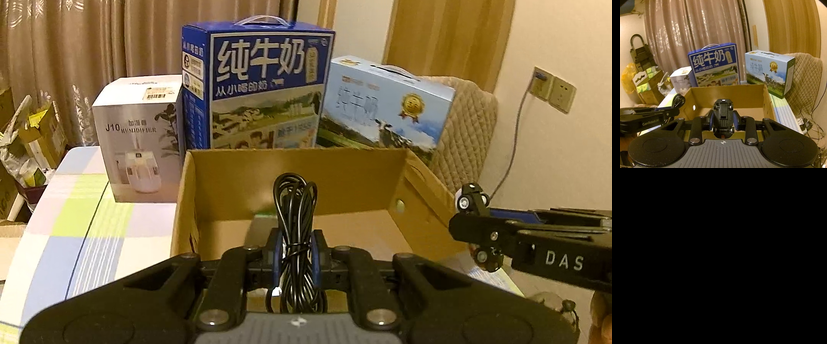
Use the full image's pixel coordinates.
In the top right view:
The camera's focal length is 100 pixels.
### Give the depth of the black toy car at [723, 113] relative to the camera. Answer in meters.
The camera is 0.132 meters from the black toy car at [723, 113].

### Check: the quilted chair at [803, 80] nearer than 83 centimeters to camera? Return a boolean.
true

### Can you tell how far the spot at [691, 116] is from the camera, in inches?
Approximately 16.7 inches.

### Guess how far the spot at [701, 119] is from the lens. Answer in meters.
Approximately 0.091 meters.

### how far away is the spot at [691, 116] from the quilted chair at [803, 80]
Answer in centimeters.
Estimated: 77.0 centimeters.

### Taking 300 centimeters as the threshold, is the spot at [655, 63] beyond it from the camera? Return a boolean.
false

